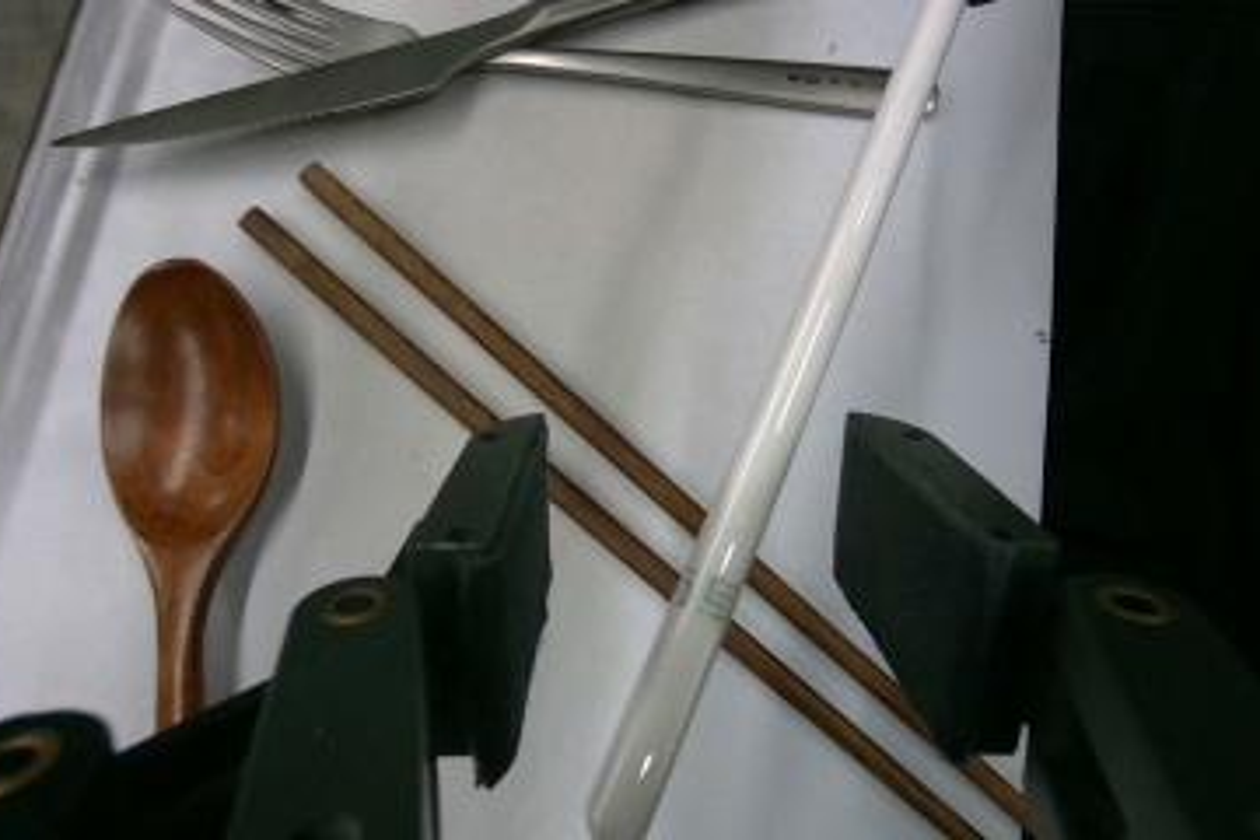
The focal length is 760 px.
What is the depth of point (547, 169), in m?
0.193
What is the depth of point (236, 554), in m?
0.176
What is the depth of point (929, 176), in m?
0.188
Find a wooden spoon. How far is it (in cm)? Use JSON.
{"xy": [187, 393], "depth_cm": 16.8}
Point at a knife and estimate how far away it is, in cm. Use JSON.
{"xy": [348, 89], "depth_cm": 18.8}
